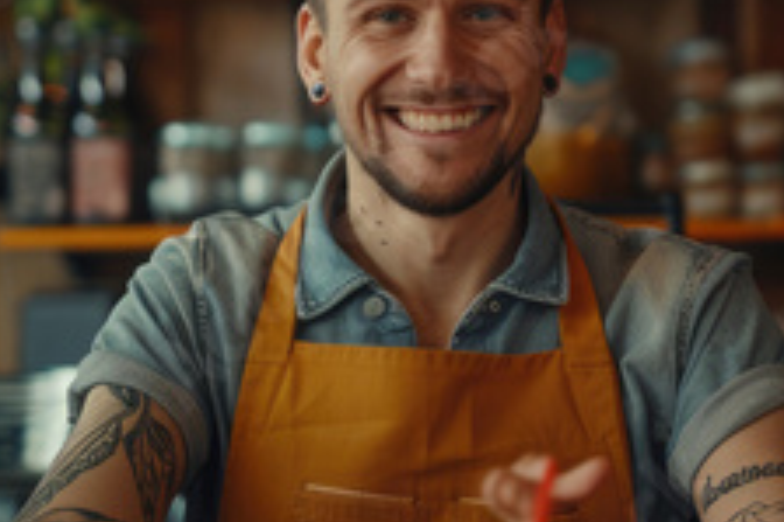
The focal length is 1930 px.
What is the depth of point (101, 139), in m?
3.738
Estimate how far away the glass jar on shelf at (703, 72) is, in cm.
373.2
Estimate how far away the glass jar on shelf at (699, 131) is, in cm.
367.0
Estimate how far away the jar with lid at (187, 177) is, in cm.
370.3
